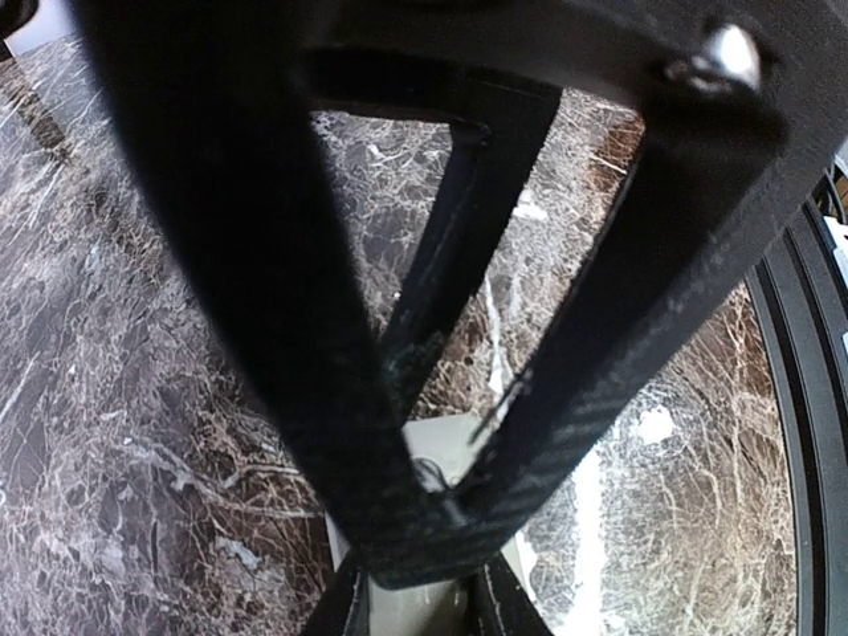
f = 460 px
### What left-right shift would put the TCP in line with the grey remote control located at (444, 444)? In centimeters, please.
Roughly 0.6 cm to the right.

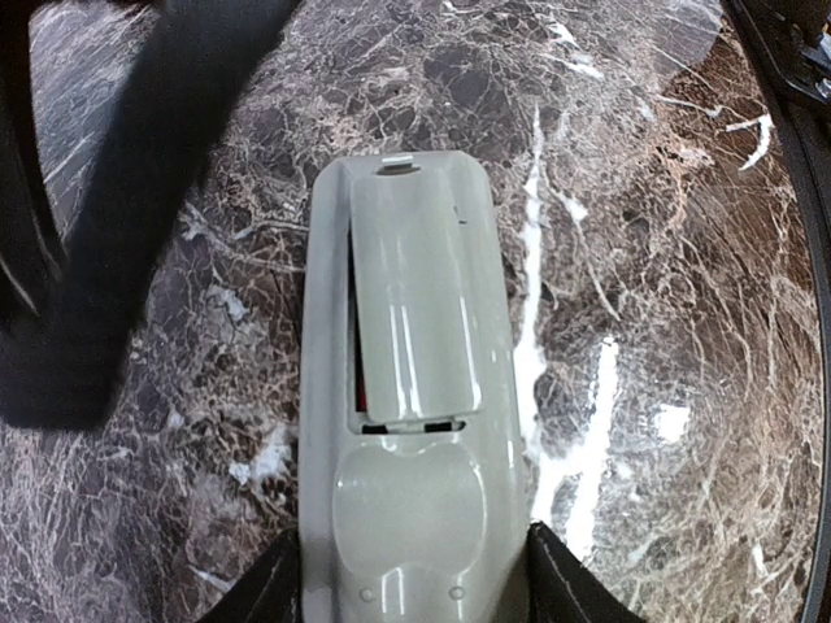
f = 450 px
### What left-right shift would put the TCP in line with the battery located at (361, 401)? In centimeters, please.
Roughly 1.1 cm to the left.

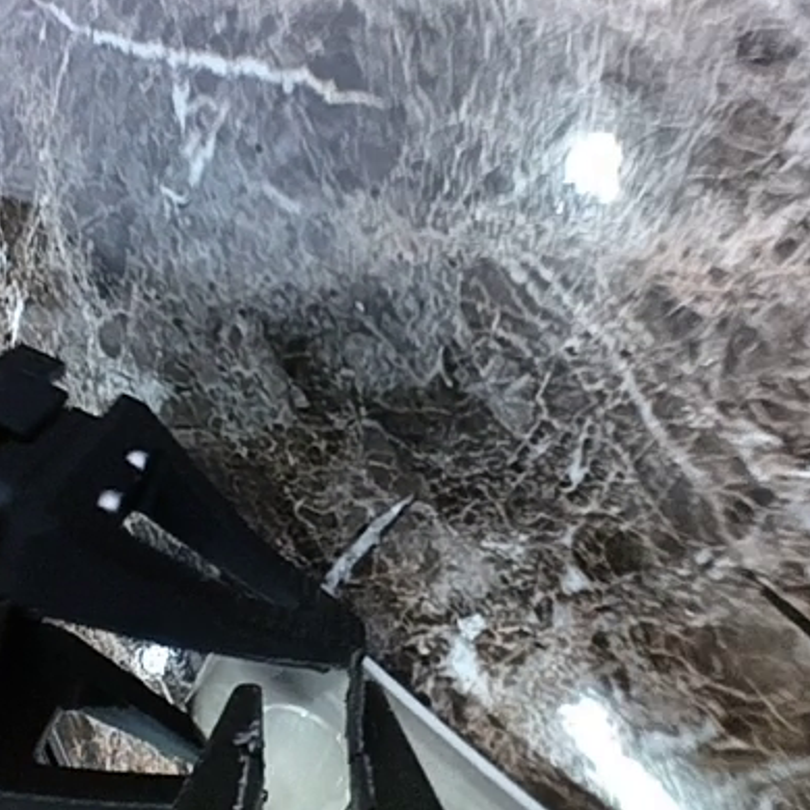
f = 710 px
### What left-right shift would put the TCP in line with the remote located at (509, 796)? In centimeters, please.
Roughly 4.2 cm to the right.

